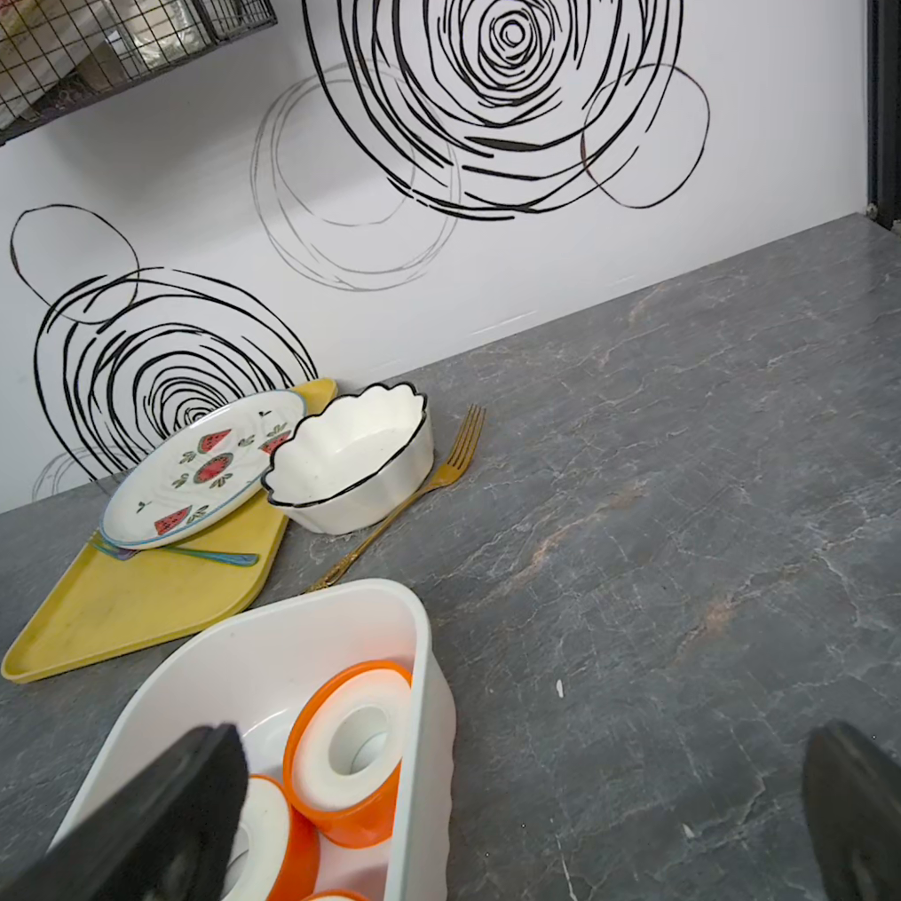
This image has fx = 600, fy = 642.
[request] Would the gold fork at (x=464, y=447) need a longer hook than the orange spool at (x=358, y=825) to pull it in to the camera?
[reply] yes
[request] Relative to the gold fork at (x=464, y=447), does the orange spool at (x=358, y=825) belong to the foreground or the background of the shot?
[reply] the foreground
